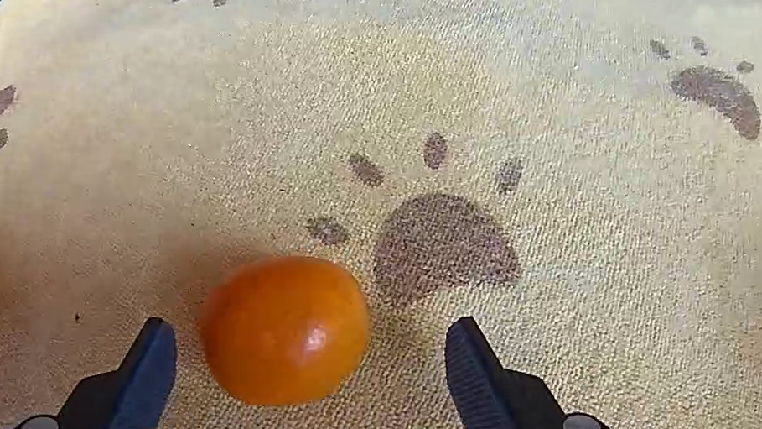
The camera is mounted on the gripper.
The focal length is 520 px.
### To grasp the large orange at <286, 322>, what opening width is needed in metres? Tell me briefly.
Maybe 0.040 meters.

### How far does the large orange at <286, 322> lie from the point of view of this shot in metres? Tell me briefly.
0.113 meters from the camera.

